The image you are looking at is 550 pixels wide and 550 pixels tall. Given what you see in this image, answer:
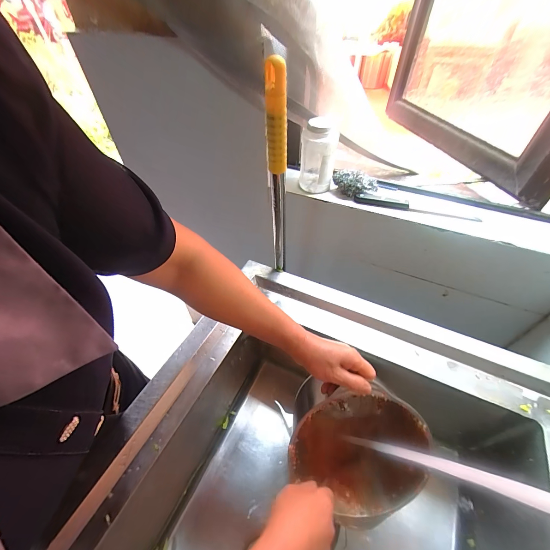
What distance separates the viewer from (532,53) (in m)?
0.50

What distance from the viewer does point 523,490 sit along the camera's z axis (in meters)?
0.21

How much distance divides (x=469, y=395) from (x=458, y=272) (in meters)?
0.24

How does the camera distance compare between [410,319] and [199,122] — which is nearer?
[410,319]

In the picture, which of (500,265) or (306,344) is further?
(500,265)

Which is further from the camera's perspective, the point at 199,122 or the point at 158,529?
the point at 199,122

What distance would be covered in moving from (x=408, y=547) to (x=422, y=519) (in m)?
0.05

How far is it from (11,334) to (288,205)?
55.9cm

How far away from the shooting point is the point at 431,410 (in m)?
0.51

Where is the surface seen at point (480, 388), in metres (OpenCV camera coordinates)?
(0.340, 0.188, 0.444)

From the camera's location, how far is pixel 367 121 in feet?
2.11

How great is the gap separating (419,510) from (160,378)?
54.6 centimetres

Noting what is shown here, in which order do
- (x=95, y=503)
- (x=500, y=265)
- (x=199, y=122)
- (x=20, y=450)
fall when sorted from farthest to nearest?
(x=199, y=122), (x=500, y=265), (x=95, y=503), (x=20, y=450)

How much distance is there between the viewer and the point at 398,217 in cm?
54.7

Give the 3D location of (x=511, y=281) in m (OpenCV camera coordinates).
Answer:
(0.459, 0.012, 0.522)

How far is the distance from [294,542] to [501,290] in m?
0.57

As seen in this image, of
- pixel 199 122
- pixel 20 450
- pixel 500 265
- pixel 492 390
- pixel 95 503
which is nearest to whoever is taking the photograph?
pixel 20 450

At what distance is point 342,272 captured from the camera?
0.70 meters

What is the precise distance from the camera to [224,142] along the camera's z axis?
26.78 inches

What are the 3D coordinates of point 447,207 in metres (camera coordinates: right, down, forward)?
(0.353, -0.138, 0.549)

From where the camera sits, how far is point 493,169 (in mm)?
598

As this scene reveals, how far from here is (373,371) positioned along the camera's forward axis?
379 millimetres

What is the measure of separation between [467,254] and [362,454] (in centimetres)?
42.5
